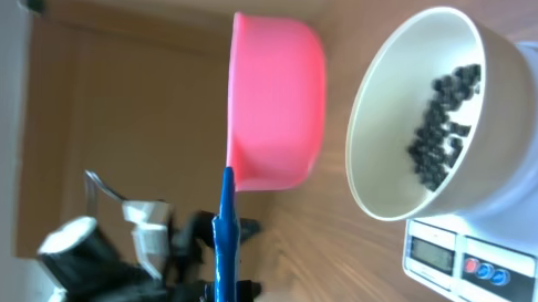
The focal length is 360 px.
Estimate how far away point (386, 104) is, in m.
0.358
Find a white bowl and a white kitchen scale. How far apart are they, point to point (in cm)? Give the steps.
White bowl: pixel (440, 41), depth ≈ 29.6 cm
White kitchen scale: pixel (486, 252), depth ≈ 28.3 cm
Difference in the image plane ≈ 17.6 cm
Depth difference = 29.6 - 28.3 = 1.3 cm
Total distance = √(difference in the image plane² + depth difference²) = √(17.6² + 1.3²) = 17.6 cm
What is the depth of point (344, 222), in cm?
58.0
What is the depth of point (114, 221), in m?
1.055
